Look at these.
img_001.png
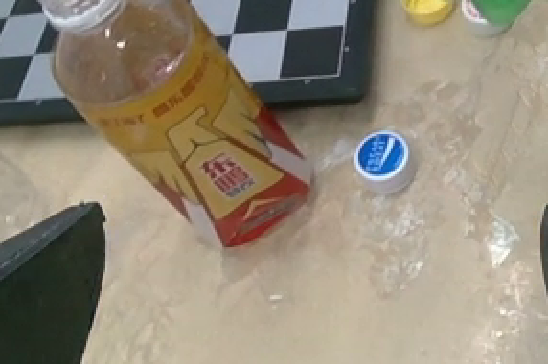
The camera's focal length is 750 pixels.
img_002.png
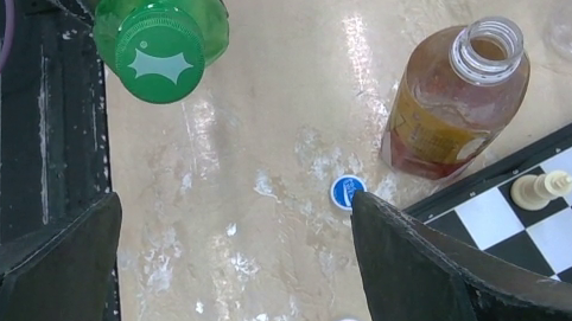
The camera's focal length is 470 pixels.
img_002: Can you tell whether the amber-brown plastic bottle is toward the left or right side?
Right
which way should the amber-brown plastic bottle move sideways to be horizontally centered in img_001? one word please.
Right
